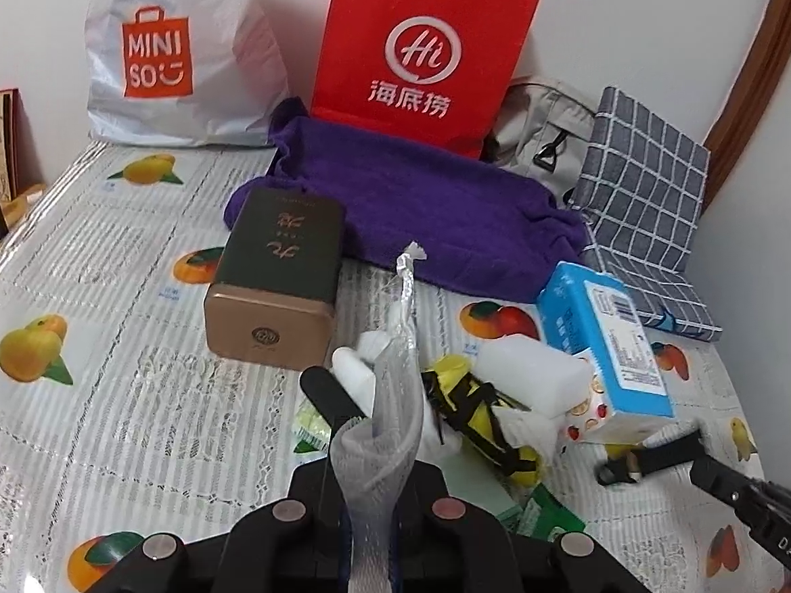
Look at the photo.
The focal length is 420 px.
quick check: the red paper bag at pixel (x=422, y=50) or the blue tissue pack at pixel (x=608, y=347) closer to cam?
the blue tissue pack
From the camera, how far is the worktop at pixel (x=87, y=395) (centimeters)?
23 centimeters
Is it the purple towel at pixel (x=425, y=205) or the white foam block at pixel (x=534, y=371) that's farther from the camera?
the purple towel
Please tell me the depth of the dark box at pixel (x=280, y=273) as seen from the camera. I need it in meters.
0.25 meters
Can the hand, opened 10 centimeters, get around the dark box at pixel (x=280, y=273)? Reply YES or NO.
YES
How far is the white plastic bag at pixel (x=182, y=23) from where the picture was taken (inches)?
11 inches
